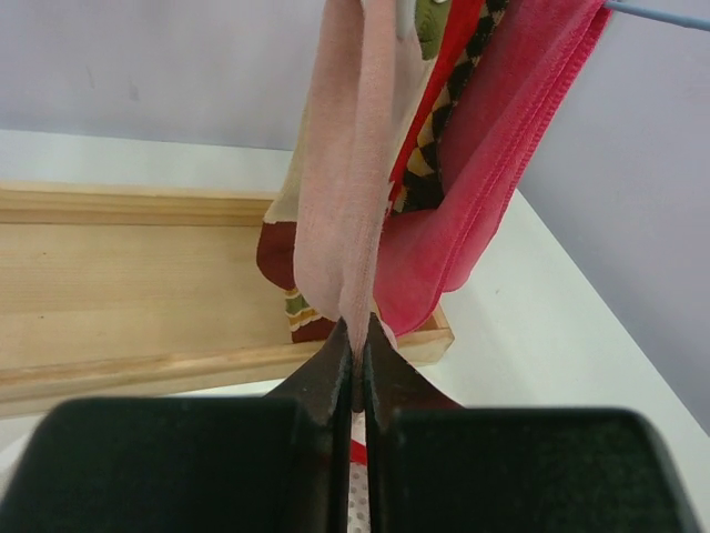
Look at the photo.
Between point (x=518, y=391) and point (x=446, y=448), the greater distance from the camera belongs to point (x=518, y=391).
The camera is separated from point (x=510, y=312) by 60cm.
In this image, the depth of point (x=192, y=350) is roughly 43cm.
